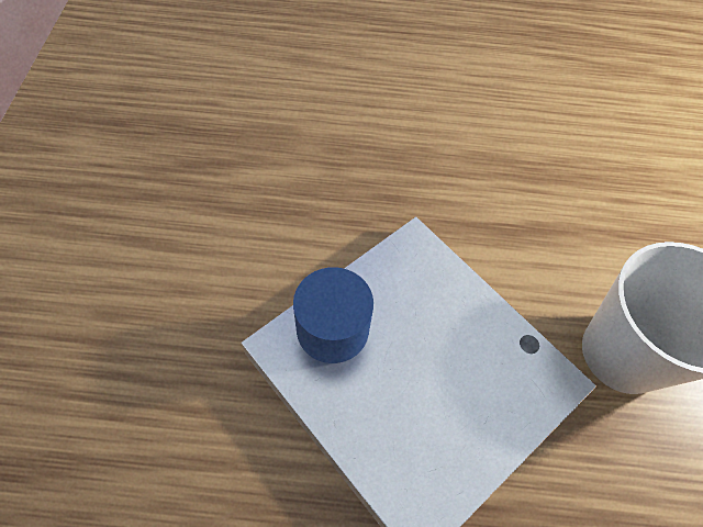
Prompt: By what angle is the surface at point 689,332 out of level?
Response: 81 deg.

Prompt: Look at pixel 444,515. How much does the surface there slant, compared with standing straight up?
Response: 90 deg.

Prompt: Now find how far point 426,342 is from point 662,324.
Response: 18 cm.

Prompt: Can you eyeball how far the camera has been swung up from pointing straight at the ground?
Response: 29 deg.

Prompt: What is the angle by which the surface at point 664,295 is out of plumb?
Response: 9 deg.

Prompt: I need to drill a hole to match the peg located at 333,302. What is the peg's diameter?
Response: 5 cm.

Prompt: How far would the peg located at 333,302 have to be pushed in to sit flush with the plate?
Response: 4 cm.

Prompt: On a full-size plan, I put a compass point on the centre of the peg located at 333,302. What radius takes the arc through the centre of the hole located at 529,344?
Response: 14 cm.

